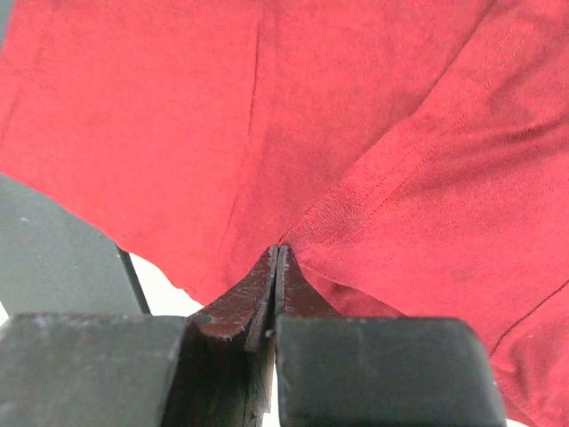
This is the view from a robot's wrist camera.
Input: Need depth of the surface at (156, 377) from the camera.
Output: 1.2 inches
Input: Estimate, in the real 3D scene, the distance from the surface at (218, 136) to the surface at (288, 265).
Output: 4.7 inches
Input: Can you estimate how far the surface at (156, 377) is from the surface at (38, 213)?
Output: 10.7 inches
